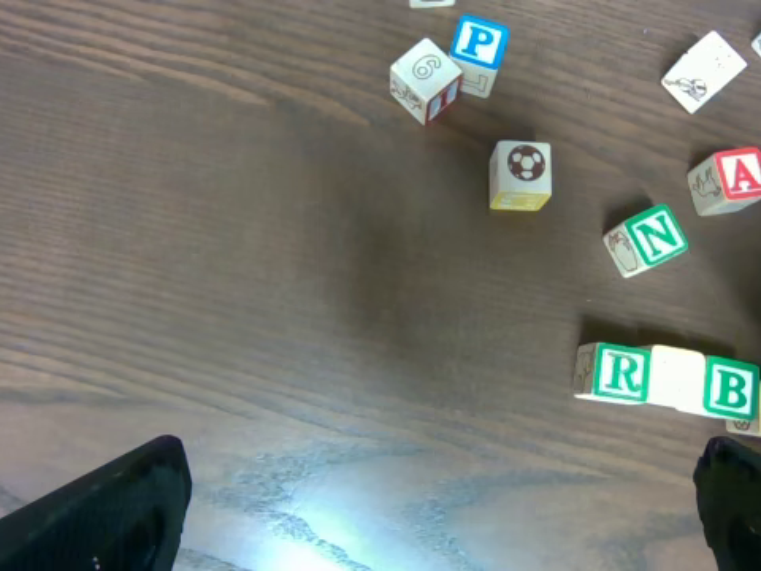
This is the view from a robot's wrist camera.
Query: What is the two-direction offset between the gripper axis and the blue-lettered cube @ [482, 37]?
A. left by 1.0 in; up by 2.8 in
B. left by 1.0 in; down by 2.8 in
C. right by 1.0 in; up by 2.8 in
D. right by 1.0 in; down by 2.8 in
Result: C.
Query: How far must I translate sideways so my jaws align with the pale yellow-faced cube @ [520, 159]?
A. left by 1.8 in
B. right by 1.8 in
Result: B.
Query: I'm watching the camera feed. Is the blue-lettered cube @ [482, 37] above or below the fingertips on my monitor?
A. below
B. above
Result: B.
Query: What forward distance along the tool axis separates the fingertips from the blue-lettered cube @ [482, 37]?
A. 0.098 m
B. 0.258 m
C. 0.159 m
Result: B.
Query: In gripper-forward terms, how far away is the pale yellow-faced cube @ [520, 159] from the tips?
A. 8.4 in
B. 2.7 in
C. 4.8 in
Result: A.
